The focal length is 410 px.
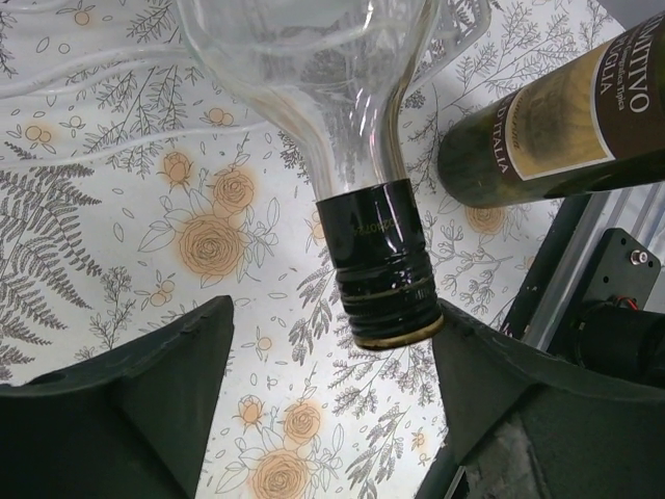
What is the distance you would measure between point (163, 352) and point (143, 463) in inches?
0.87

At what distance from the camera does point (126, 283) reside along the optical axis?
26.0cm

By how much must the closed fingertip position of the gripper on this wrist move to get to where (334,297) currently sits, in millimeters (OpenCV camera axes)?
(2, 14, 150)

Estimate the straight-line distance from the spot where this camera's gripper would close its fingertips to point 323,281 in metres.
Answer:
0.148

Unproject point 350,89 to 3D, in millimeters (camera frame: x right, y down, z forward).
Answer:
(5, -45, 110)

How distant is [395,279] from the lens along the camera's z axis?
4.50 inches

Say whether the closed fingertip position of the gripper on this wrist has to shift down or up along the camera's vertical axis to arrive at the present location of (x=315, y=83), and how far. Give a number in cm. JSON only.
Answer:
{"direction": "up", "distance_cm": 6.5}

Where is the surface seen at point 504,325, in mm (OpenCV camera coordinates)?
(147, 63, 349)

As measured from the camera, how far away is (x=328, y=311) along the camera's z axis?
29.8 centimetres

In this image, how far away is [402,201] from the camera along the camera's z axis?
0.381 feet

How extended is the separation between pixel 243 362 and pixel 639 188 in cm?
39.6

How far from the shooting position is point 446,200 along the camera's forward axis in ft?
1.068

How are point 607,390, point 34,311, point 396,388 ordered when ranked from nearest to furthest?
point 607,390, point 34,311, point 396,388

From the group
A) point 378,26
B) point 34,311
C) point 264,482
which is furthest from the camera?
point 264,482

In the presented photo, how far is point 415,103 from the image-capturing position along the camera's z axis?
12.49 inches

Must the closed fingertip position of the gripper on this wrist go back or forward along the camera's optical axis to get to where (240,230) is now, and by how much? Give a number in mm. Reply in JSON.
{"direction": "forward", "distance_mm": 131}

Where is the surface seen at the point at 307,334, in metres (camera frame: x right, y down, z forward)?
(-0.020, 0.059, 0.294)

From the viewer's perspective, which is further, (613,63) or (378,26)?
(613,63)

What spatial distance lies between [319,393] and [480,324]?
211mm

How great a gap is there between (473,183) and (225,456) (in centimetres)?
25.7

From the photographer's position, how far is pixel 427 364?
32.2cm

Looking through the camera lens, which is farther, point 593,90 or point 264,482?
point 264,482

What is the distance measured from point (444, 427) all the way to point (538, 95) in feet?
0.828

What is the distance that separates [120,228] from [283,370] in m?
0.145

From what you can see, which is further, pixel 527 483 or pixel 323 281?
pixel 323 281

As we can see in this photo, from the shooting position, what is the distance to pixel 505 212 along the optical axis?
13.49 inches

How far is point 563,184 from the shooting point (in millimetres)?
223
